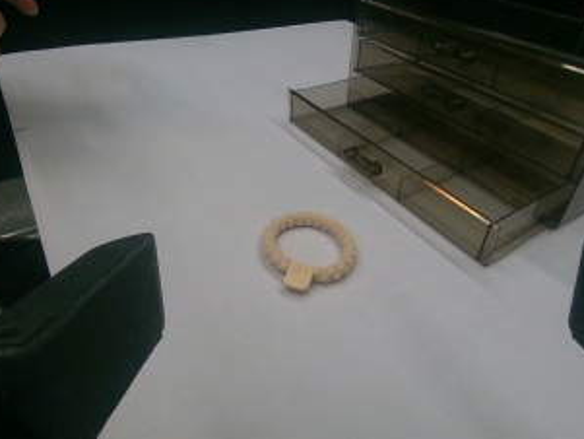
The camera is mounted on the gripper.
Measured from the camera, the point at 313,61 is 55 cm away.
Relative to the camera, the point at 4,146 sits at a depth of 144 cm.
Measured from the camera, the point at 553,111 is 25 cm away.
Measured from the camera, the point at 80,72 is 47 cm away.
